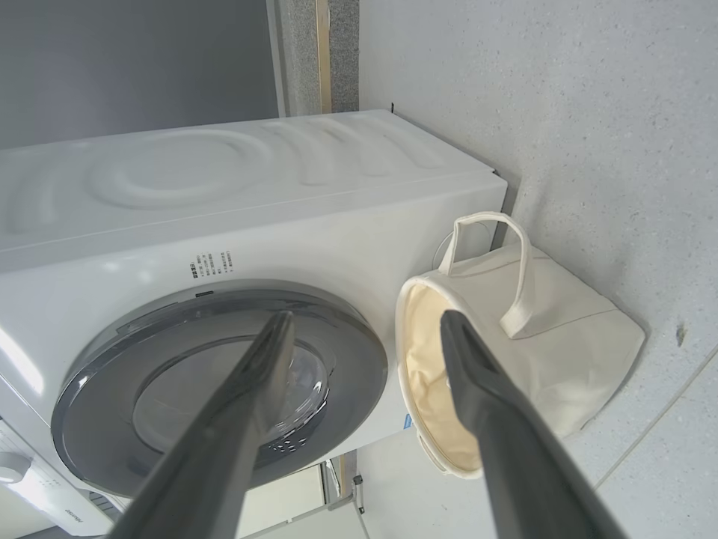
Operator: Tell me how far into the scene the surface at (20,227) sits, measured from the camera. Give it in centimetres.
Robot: 47.5 cm
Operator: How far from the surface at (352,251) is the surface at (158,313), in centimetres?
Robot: 25.8 cm
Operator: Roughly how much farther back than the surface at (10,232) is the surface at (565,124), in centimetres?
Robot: 7.1 cm
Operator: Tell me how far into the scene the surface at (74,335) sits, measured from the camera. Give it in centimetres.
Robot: 44.4 cm
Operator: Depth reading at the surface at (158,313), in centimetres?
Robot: 44.4 cm
